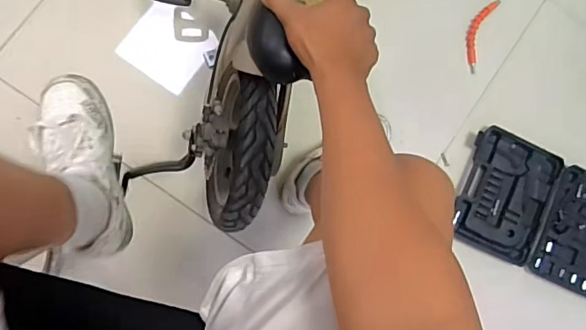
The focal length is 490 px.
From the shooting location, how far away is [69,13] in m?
0.98

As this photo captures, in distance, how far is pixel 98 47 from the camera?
1010 millimetres

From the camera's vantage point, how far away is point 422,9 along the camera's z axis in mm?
974

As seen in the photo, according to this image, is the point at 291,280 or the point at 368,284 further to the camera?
the point at 291,280

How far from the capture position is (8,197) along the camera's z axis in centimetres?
42.6

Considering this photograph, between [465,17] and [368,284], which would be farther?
[465,17]

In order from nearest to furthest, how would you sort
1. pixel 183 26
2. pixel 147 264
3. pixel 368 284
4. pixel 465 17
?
pixel 368 284 → pixel 147 264 → pixel 465 17 → pixel 183 26

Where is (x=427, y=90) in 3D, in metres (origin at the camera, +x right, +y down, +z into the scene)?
(0.282, -0.155, 0.993)

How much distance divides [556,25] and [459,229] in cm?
57.0

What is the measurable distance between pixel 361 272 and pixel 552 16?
3.482ft

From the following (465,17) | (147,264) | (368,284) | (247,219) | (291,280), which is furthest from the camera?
(465,17)

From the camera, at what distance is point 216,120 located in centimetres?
72.6

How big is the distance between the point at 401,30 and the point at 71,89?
0.62 metres

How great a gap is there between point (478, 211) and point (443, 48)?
0.34m

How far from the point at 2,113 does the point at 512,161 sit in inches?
38.94

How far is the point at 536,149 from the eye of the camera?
0.97 meters

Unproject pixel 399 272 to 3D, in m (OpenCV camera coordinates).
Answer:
(0.071, 0.070, 0.322)

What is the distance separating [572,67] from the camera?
1.11 metres

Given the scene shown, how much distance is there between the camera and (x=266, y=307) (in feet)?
1.46

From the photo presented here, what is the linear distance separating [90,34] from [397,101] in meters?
0.62

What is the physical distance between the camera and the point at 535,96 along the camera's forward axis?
3.952 feet

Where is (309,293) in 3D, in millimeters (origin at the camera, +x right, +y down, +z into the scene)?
(15, 108, 422)
